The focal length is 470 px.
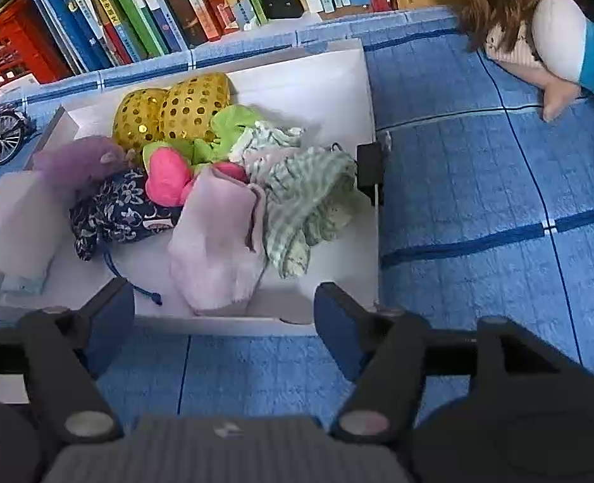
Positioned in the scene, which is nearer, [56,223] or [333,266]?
[333,266]

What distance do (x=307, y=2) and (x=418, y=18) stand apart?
0.418ft

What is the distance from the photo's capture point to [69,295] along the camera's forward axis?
1.027 ft

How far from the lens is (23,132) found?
18.06 inches

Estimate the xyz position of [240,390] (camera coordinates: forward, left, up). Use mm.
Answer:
(251, 29, -83)

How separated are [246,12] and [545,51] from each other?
315mm

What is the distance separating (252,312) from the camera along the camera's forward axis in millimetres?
270

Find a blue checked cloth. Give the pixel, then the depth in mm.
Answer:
(488, 215), 270 mm

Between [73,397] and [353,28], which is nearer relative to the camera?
[73,397]

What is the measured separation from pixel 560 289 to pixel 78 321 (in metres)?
0.239

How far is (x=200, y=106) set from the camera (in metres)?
0.344

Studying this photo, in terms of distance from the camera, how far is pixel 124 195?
31.3 centimetres

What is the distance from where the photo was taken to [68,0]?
0.399 meters

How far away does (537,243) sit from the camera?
0.823 feet

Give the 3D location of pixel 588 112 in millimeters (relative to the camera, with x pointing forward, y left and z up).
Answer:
(286, -216, 83)

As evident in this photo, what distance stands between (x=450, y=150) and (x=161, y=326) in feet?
0.712

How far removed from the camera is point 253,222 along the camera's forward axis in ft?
0.803

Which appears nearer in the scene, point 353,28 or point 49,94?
point 353,28
